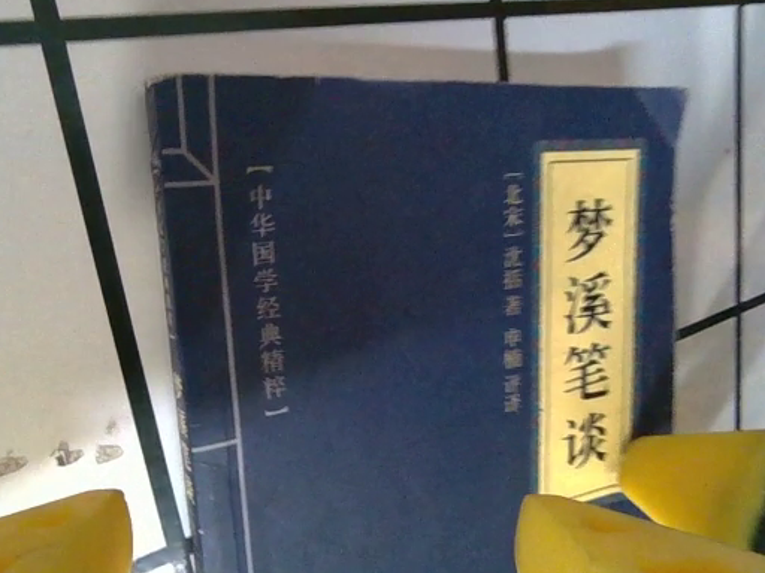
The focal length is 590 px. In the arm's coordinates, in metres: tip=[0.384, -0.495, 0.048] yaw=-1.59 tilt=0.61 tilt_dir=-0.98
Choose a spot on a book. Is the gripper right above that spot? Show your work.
Book: pixel (407, 363)
Spot straight below the gripper: (262, 470)
Gap right in the image ≈ 0.032 m
Gap up in the image ≈ 0.018 m
Image right, in the arm's axes = (cos(yaw), sin(yaw)) = (cos(-1.59), sin(-1.59)) = (-0.019, -1.000)
Image up, in the arm's axes = (-sin(yaw), cos(yaw)) = (1.000, -0.019)
Move = gap right * image right + gap up * image up = 0.032 * (-0.019, -1.000) + 0.018 * (1.000, -0.019) = (0.017, -0.032) m
Goal = tip + move = (0.384, -0.495) + (0.017, -0.032) = (0.401, -0.527) m
Distance to move = sqrt(0.017^2 + (-0.032)^2) = 0.036 m
Lined up (within 0.02 m)? 0.036 >= 0.02, so no
